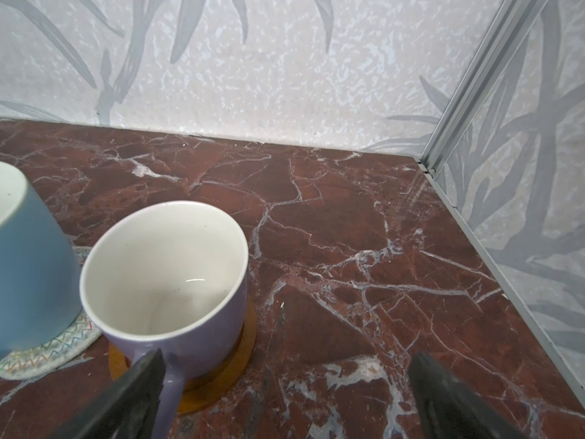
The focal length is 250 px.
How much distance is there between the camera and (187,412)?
15.9cm

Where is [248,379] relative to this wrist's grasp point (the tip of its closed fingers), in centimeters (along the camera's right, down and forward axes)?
(-2.9, 6.2, 9.1)

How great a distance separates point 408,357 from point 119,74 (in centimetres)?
52.1

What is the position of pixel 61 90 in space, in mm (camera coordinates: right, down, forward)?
(-374, -196, 387)

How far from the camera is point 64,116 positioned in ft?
1.352

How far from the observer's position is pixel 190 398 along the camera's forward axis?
0.163m

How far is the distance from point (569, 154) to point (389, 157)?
0.210 metres

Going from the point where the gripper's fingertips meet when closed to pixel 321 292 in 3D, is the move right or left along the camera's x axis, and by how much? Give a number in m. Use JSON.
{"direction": "right", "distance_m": 0.033}

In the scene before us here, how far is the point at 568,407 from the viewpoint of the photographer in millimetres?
210

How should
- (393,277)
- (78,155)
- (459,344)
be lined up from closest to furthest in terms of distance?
(459,344) < (393,277) < (78,155)

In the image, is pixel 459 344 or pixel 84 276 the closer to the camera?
pixel 84 276

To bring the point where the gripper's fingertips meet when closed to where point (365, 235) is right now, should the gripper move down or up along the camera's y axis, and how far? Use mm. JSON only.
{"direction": "up", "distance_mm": 32}

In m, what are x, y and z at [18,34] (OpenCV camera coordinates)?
(-0.392, -0.248, 0.339)

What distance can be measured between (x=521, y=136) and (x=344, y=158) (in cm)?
23.6

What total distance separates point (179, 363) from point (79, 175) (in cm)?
30.4

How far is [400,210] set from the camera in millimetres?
351

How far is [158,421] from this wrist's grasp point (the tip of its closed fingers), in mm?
79

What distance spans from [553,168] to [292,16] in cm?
38.2

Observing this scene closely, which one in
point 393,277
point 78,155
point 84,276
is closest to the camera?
point 84,276

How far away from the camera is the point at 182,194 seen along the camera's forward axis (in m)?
0.310

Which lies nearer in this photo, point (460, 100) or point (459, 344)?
point (459, 344)

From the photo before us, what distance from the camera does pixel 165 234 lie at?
0.565ft

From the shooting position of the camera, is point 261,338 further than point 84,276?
Yes

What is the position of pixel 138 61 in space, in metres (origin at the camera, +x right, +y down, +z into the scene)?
(-0.238, -0.227, 0.373)

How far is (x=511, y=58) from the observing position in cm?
36.9

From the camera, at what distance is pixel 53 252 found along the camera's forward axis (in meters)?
0.154

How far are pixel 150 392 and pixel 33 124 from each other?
0.489 m
